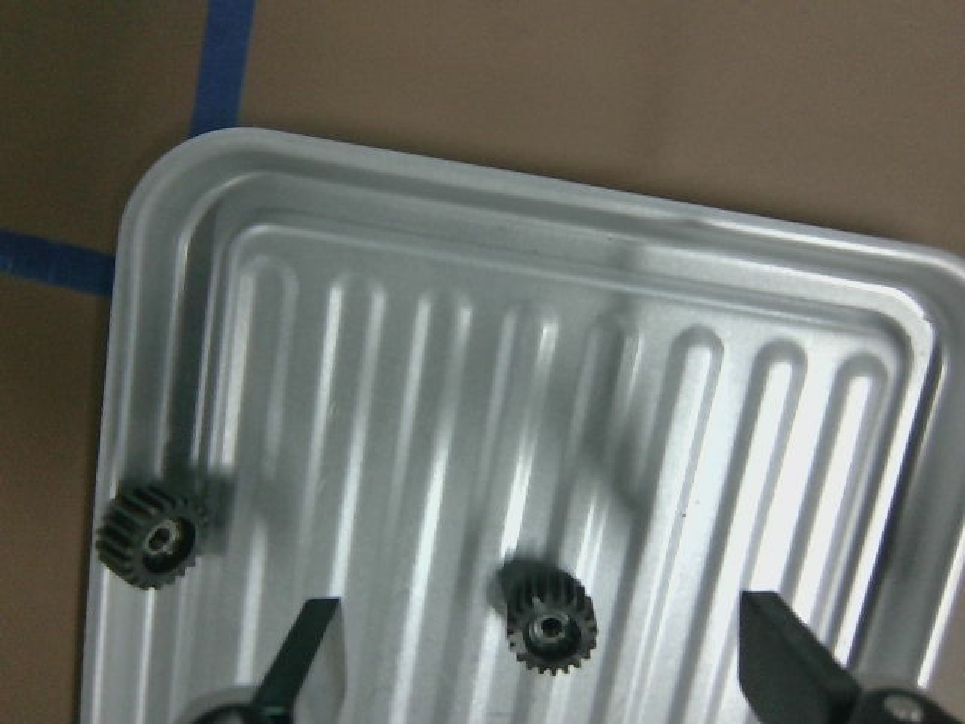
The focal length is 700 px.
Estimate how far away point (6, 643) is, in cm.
18.0
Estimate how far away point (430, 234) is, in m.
0.16
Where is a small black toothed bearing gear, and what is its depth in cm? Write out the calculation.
Pixel: (153, 531)
Endpoints: (103, 518), (198, 552)
Span in the image = sqrt((198 - 103)**2 + (552 - 518)**2) = 101 px
Actual span ~ 2.2 cm
Depth = focal length * actual span / span in the image = 700 * 2.2 / 101 = 15.2 cm
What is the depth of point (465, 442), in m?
0.17
